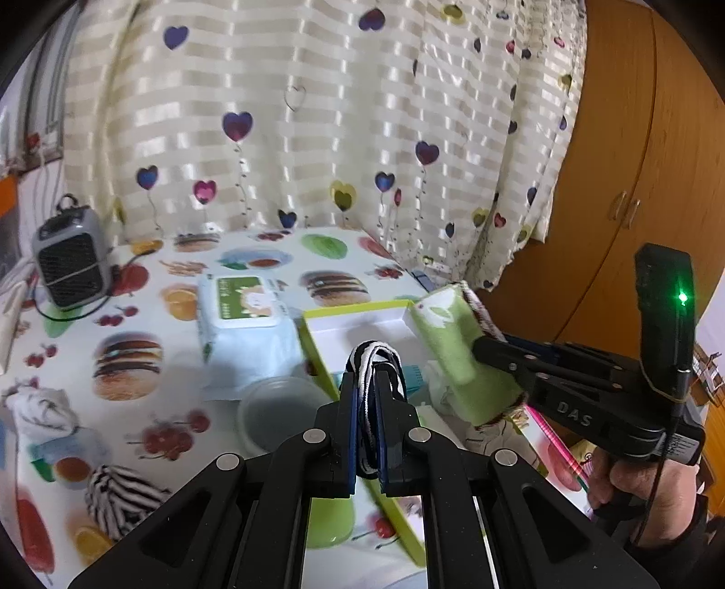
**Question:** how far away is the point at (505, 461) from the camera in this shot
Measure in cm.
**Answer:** I'd say 6 cm.

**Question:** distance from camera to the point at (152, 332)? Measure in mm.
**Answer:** It's 261 mm away.

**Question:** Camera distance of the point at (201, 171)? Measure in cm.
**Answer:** About 42 cm.

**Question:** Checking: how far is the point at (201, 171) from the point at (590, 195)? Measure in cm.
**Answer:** Just about 105 cm.

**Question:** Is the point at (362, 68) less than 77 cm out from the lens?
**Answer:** Yes.

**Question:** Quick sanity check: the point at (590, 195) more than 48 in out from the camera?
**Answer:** No.

